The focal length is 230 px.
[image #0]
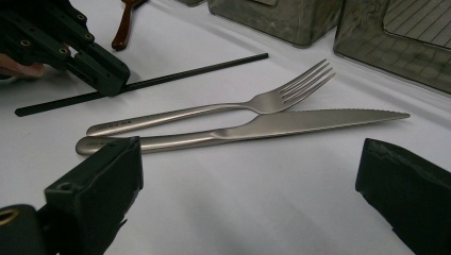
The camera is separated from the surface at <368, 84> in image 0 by 17.7 cm.
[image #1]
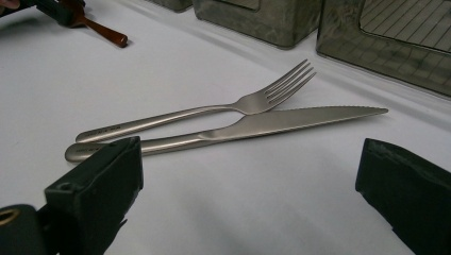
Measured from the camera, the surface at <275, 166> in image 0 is 14.4 cm away.
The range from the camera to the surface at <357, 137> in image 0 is 14.8 cm.
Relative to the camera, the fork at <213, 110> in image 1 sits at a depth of 18.4 cm.
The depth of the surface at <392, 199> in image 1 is 7.4 cm.
